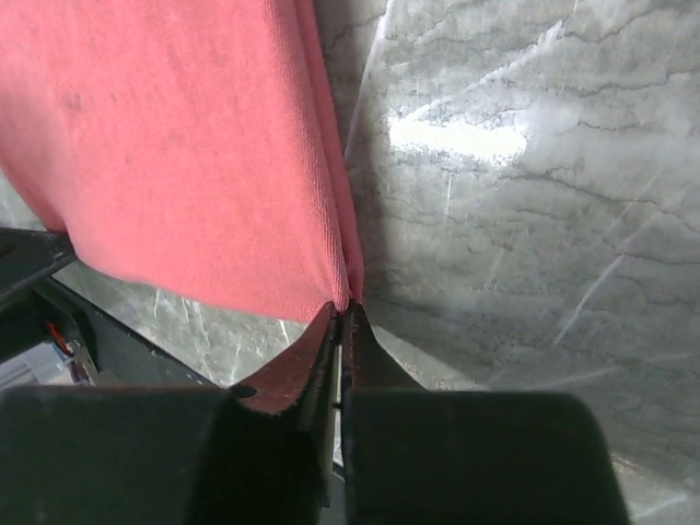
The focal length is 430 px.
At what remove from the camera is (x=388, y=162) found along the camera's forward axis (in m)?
0.121

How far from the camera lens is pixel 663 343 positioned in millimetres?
98

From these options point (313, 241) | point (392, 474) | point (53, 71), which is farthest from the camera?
point (53, 71)

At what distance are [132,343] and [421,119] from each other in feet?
0.983

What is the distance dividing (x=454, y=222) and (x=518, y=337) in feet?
0.122

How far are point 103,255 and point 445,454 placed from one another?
0.863ft

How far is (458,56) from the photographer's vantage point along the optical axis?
0.097 m

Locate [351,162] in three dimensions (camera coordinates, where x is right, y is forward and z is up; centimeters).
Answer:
(-0.2, 12.8, 2.9)

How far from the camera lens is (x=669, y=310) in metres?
0.094

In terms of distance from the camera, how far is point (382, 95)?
4.44 inches

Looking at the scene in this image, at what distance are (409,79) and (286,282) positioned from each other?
84 mm

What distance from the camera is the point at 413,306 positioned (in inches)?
5.46

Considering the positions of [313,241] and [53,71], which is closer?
[313,241]

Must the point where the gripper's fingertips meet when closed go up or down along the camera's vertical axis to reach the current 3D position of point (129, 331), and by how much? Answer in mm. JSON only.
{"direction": "down", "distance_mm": 36}

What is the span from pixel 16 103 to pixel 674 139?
291mm

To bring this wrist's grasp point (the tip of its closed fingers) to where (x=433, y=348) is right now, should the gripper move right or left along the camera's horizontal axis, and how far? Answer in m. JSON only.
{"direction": "right", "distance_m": 0.030}

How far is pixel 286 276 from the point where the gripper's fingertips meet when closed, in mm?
26

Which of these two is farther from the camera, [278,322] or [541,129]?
[278,322]

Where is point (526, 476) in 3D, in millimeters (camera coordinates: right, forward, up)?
(12, 29, -15)

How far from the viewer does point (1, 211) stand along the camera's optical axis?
1.266 ft

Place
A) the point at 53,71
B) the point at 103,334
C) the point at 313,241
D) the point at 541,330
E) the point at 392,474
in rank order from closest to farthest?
the point at 392,474, the point at 541,330, the point at 313,241, the point at 53,71, the point at 103,334

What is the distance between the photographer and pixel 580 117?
88 mm

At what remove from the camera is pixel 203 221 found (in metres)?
0.170

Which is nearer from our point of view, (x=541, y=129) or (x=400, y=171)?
(x=541, y=129)

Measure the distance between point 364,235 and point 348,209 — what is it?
1.2 centimetres

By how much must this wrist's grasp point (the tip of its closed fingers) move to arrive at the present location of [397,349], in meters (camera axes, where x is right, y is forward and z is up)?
(0.019, 0.003, -0.013)

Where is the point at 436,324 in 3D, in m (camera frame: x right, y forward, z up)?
(0.025, 0.136, -0.020)
